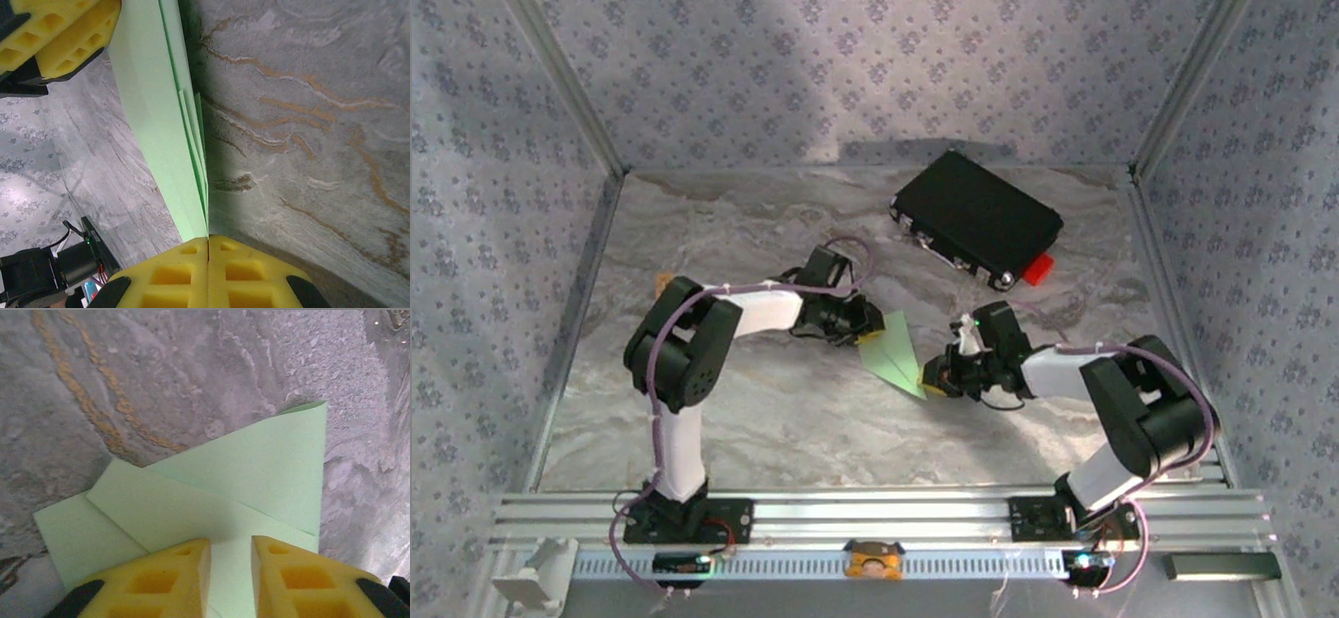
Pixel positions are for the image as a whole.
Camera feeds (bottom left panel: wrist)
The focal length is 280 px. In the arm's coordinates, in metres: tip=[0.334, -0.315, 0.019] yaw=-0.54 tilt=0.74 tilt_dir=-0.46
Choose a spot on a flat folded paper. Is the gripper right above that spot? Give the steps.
Flat folded paper: at (241, 474)
Spot straight below the gripper: (220, 545)
Offset right in the image ≈ 0.009 m
Offset up in the image ≈ 0.024 m
Image right, in the arm's axes = (cos(yaw), sin(yaw)) = (cos(-0.54), sin(-0.54)) = (0.858, -0.514)
Image up, in the arm's axes = (-sin(yaw), cos(yaw)) = (0.514, 0.858)
Move = offset right * image right + offset up * image up = 0.009 * (0.858, -0.514) + 0.024 * (0.514, 0.858) = (0.020, 0.016) m
Goal = tip + move = (0.334, -0.315) + (0.020, 0.016) = (0.354, -0.299) m
Length of the move = sqrt(0.020^2 + 0.016^2) = 0.026 m
Lined up (within 0.02 m)? 0.026 >= 0.02, so no
